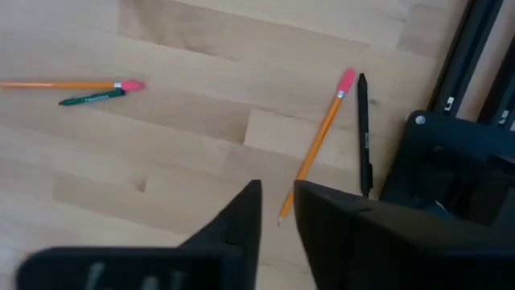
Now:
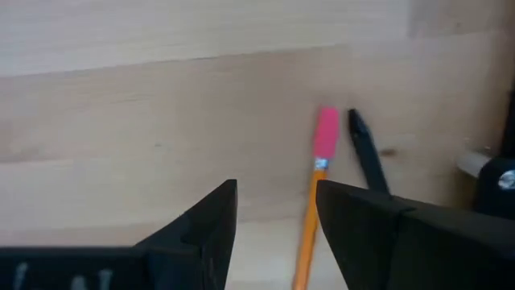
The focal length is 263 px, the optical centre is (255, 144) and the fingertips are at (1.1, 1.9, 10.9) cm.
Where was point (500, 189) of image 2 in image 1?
[416, 124]
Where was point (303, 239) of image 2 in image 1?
[316, 139]
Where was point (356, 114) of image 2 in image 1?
[363, 76]
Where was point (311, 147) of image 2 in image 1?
[337, 85]
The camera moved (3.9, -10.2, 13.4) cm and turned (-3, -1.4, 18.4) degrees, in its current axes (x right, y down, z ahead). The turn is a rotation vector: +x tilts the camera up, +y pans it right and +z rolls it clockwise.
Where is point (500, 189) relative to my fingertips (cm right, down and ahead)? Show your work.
In image 1: (416, 124)
Lens distortion: small
Corrected for the turn = (416, 124) rotated by (3, 1.4, -18.4) degrees = (409, 58)
Parallax in y = 58 - 189 = -131 px
Pixels from centre = 58 - 144 = -86 px
Depth = (focal length · move down - pixels from centre · move ahead) / parallax = (263 · (-10.2) - (-86) · 13.4) / (-131) = (-2682.6 - (-1152.4)) / (-131) = -1530.2 / (-131) = 11.7 cm
Right of the camera ≈ 11.1 cm
Down from the camera ≈ 2.1 cm
Offset = (right, down, depth) - fingertips = (11.1, 2.1, 11.7) - (1.1, 1.9, 10.9) = (10.0, 0.2, 0.8) cm
Is that point where the fingertips would close? no
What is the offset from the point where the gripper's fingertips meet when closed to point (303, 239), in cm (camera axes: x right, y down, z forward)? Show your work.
In image 1: (316, 139)
Lens distortion: small
Corrected for the turn = (316, 139) rotated by (3, 1.4, -18.4) degrees = (316, 105)
Parallax in y = 105 - 239 = -134 px
Pixels from centre = 105 - 144 = -39 px
Depth = (focal length · move down - pixels from centre · move ahead) / parallax = (263 · (-10.2) - (-39) · 13.4) / (-134) = (-2682.6 - (-522.6)) / (-134) = -2160 / (-134) = 16.1 cm
Right of the camera = (x - centre x) · depth / focal length = (303 - 255) · 16.1 / 263 = 2.9 cm
Down from the camera = (y - centre y) · depth / focal length = (239 - 144) · 16.1 / 263 = 5.8 cm
Offset = (right, down, depth) - fingertips = (2.9, 5.8, 16.1) - (1.1, 1.9, 10.9) = (1.8, 3.9, 5.2) cm
Is that point where the fingertips would close? no
